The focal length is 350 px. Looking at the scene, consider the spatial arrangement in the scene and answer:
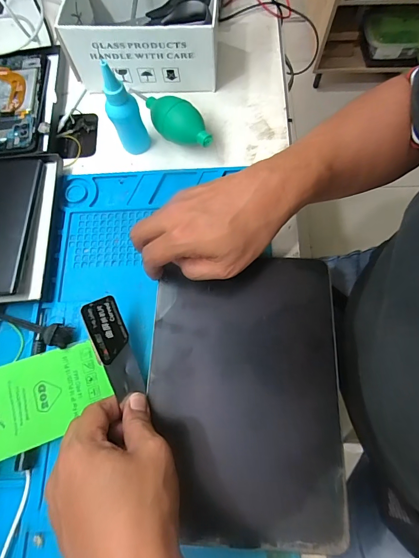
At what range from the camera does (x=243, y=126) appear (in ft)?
1.363

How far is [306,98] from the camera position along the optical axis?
128.2 cm

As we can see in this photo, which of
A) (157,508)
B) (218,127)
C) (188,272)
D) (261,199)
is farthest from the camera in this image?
(218,127)

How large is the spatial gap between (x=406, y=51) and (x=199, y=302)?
1254mm

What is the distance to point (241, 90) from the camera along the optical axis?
42.8 cm

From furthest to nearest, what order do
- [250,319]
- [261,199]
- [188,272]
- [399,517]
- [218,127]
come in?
1. [399,517]
2. [218,127]
3. [250,319]
4. [188,272]
5. [261,199]

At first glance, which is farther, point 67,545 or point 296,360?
point 296,360

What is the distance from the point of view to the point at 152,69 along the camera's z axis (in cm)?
39.4

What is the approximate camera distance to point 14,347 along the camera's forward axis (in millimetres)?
361

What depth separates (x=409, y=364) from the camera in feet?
0.994

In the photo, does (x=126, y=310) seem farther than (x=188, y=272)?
Yes

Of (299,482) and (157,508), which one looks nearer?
(157,508)

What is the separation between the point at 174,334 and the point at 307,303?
0.136m

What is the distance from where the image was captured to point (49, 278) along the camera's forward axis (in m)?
0.374

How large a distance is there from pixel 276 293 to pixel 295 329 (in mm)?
39

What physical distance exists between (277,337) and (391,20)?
1.303 metres

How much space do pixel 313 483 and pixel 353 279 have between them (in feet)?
0.979

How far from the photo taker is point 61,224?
38.9 cm

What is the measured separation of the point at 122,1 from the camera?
16.23 inches

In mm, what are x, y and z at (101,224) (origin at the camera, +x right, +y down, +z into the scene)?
(-123, -66, 393)

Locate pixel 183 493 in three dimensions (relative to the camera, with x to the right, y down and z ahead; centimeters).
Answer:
(-2.1, 17.6, 32.3)

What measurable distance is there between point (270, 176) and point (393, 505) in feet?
1.430

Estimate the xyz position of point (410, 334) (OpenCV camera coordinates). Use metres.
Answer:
(0.166, 0.043, 0.291)
